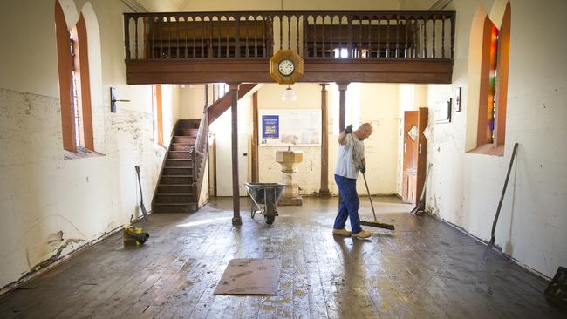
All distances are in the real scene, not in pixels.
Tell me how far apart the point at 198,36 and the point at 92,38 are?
102 inches

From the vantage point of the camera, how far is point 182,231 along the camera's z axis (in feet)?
20.6

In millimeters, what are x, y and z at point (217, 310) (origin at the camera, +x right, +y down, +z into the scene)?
(-584, 1342, 3379)

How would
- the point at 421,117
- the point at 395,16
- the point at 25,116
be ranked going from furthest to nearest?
the point at 421,117
the point at 395,16
the point at 25,116

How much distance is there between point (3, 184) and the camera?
381 cm

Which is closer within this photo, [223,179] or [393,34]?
[393,34]

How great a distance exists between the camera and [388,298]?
3.63 m

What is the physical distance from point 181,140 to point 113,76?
319cm

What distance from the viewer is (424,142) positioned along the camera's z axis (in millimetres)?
7895

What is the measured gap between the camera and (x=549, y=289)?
12.2 feet

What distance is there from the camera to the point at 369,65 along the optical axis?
6.79m

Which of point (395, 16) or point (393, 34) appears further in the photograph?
point (393, 34)

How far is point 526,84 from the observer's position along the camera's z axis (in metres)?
4.52

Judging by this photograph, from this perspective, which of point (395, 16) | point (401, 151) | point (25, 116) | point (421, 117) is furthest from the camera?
point (401, 151)

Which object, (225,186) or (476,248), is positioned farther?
(225,186)

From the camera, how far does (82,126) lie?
5.82 m

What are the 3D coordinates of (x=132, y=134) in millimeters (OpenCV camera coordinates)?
(-2759, -453, 6945)

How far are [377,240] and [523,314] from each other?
244 cm

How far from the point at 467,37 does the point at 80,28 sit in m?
6.00

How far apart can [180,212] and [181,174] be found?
981mm

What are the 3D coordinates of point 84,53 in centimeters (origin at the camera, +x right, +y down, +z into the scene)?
(-303, -161, 579)

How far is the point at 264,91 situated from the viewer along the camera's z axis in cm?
1004

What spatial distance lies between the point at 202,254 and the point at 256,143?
533 cm
